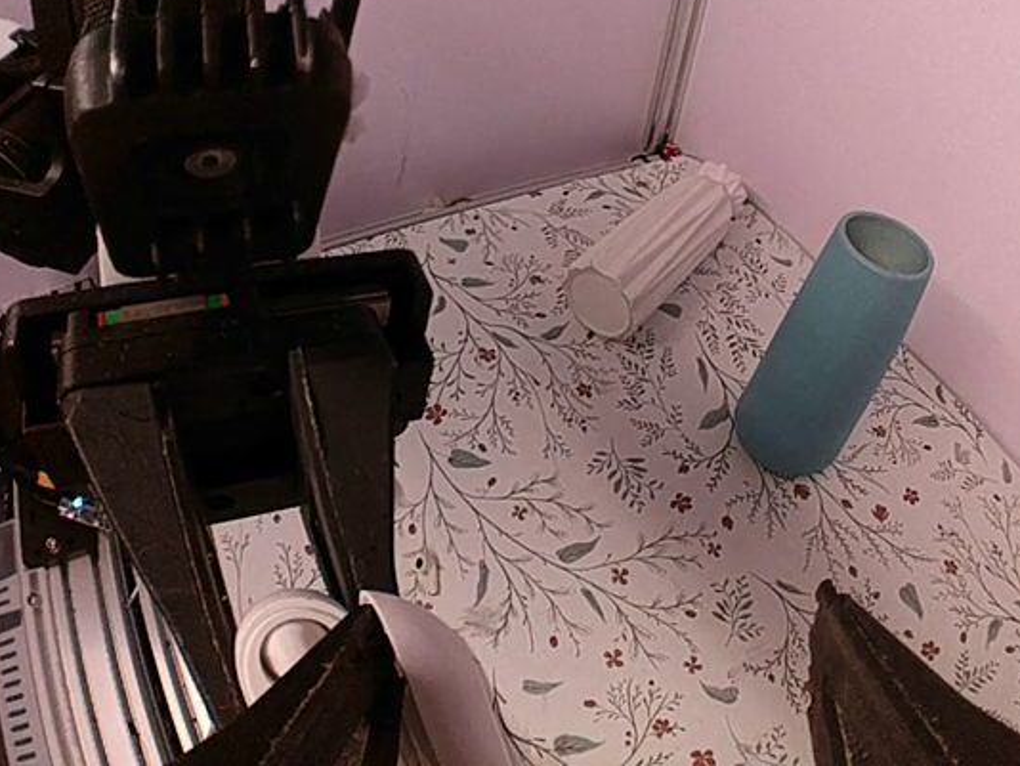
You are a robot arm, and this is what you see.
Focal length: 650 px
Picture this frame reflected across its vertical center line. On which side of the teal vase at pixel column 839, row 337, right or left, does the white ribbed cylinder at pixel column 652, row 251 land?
right
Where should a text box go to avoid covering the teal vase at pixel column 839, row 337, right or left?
left
